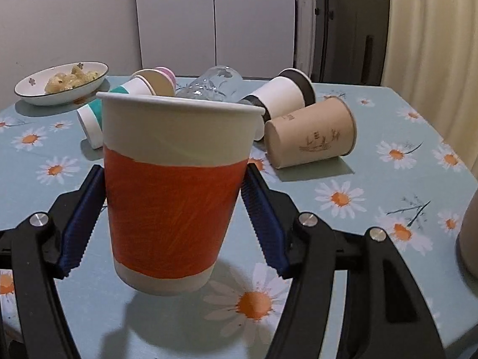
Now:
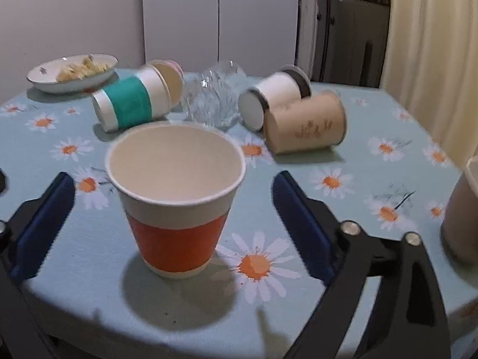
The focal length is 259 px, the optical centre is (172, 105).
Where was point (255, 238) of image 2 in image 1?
[255, 272]
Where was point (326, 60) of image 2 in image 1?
[326, 56]
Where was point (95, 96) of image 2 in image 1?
[80, 111]
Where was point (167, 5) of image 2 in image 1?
[161, 6]
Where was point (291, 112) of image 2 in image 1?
[295, 122]
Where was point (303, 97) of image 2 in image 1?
[307, 104]
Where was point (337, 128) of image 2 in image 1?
[346, 138]
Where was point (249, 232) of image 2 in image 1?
[249, 265]
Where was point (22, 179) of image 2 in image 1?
[4, 206]
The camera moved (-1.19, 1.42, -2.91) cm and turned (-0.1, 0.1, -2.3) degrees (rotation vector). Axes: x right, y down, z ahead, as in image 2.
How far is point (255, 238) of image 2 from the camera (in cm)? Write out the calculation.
Match in image 1: (255, 272)
Lens distortion: too large to triangulate
Depth by eye ≈ 17.8 cm
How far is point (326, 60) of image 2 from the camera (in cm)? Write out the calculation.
Match in image 1: (326, 56)
Lens distortion: too large to triangulate
Depth by eye ≈ 106.9 cm
